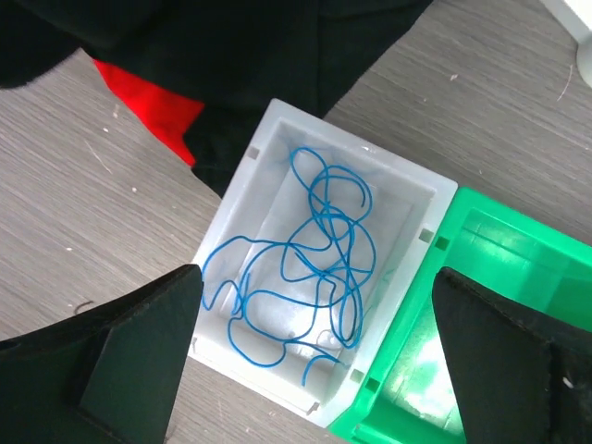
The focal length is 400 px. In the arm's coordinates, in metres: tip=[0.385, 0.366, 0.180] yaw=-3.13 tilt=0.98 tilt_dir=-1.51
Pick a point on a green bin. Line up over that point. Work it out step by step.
Green bin: pixel (393, 398)
Spot straight below the gripper: (332, 272)
Error right in the image ≈ 0.045 m
Error up in the image ≈ -0.096 m
Image right, in the arm's axes = (cos(yaw), sin(yaw)) = (cos(-3.13), sin(-3.13)) = (-1.000, -0.012)
Image up, in the arm's axes = (-sin(yaw), cos(yaw)) = (0.012, -1.000)
Move = error right · image right + error up · image up = 0.045 · (-1.000, -0.012) + (-0.096) · (0.012, -1.000) = (-0.046, 0.095) m
Target = tip + move = (0.385, 0.366) + (-0.046, 0.095) = (0.339, 0.461) m
Length of the move = √((-0.046)² + 0.095²) = 0.106 m
Lined up before the move (within 0.02 m)? 0.106 ≥ 0.02, so no
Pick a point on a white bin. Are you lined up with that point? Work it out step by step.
White bin: pixel (262, 210)
Spot straight below the gripper: (332, 272)
Error right in the image ≈ -0.048 m
Error up in the image ≈ 0.043 m
Image right, in the arm's axes = (cos(yaw), sin(yaw)) = (cos(-3.13), sin(-3.13)) = (-1.000, -0.012)
Image up, in the arm's axes = (-sin(yaw), cos(yaw)) = (0.012, -1.000)
Move = error right · image right + error up · image up = -0.048 · (-1.000, -0.012) + 0.043 · (0.012, -1.000) = (0.049, -0.042) m
Target = tip + move = (0.385, 0.366) + (0.049, -0.042) = (0.434, 0.324) m
Length of the move = √(0.049² + (-0.042)²) = 0.065 m
Lined up (within 0.02 m)? 0.065 ≥ 0.02, so no
